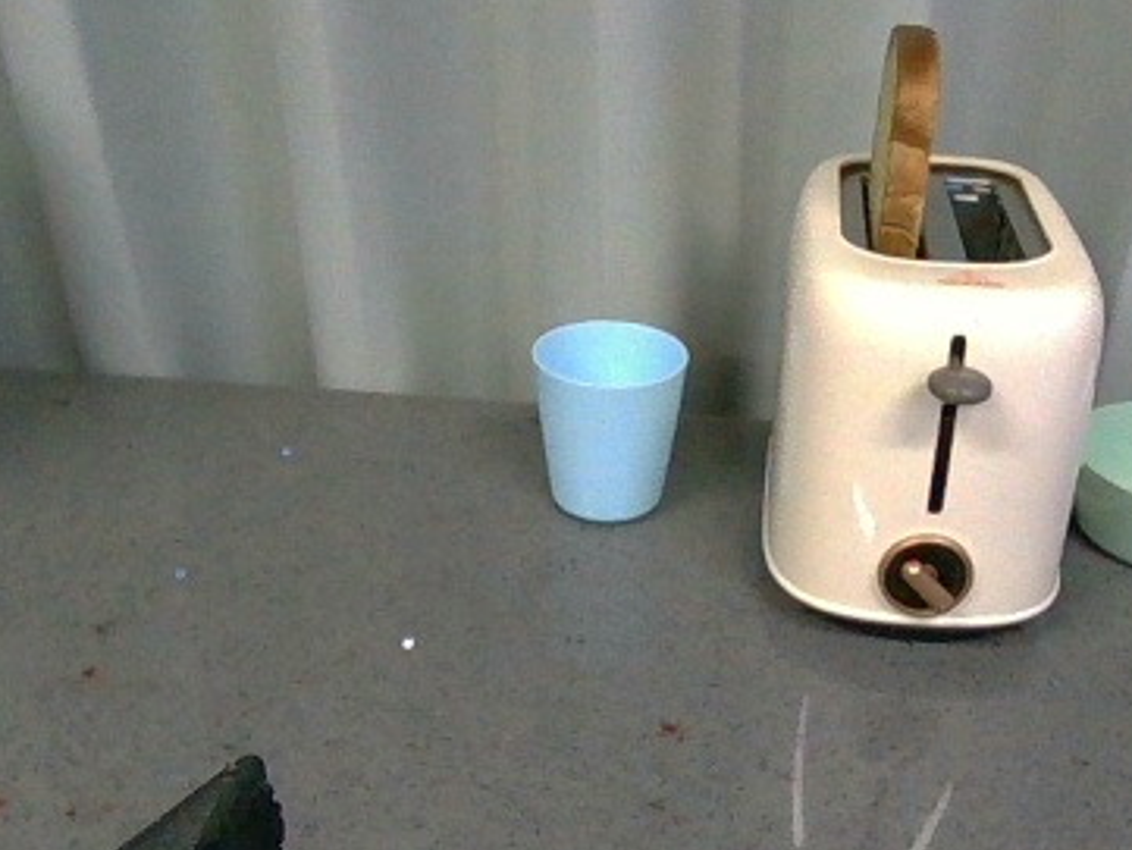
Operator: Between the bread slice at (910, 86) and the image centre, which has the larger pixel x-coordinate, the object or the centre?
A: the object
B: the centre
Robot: A
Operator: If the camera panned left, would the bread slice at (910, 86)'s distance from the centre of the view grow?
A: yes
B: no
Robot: A
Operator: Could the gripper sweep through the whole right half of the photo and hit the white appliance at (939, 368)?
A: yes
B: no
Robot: A
